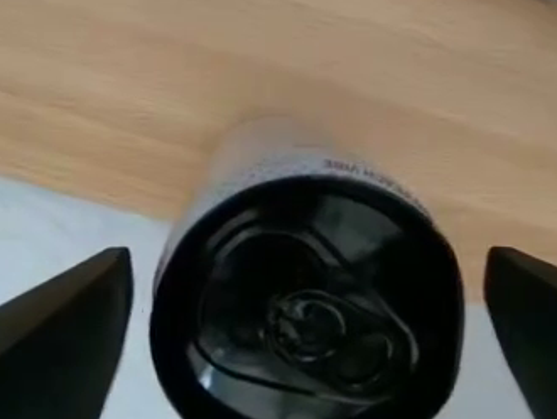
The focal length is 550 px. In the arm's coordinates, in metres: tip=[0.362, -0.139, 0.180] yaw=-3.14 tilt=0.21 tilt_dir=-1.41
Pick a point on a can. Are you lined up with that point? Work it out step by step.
Can: pixel (308, 318)
Spot straight below the gripper: (314, 278)
Offset right in the picture ≈ -0.003 m
Offset up in the picture ≈ -0.001 m
Picture right, in the arm's axes = (cos(yaw), sin(yaw)) = (cos(-3.14), sin(-3.14)) = (-1.000, -0.002)
Picture up, in the arm's axes = (-sin(yaw), cos(yaw)) = (0.002, -1.000)
Move = offset right × picture right + offset up × picture up = -0.003 × (-1.000, -0.002) + (-0.001) × (0.002, -1.000) = (0.003, 0.001) m
Goal = tip + move = (0.362, -0.139) + (0.003, 0.001) = (0.365, -0.138) m
Length of the move = √(0.003² + 0.001²) = 0.003 m
Lined up (within 0.02 m)? 0.003 < 0.02, so yes
